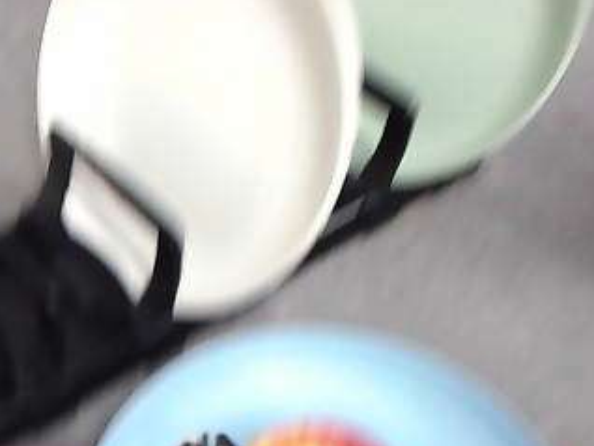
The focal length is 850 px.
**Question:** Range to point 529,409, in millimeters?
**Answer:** Approximately 415 mm.

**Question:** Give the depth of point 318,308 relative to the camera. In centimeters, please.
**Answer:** Approximately 44.9 cm.

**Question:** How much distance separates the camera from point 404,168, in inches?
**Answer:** Approximately 18.7 in.

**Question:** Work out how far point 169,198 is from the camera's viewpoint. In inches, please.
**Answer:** Approximately 16.7 in.

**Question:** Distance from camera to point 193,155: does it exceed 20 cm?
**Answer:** Yes.

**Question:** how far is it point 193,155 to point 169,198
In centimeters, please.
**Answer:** Approximately 2.6 cm.

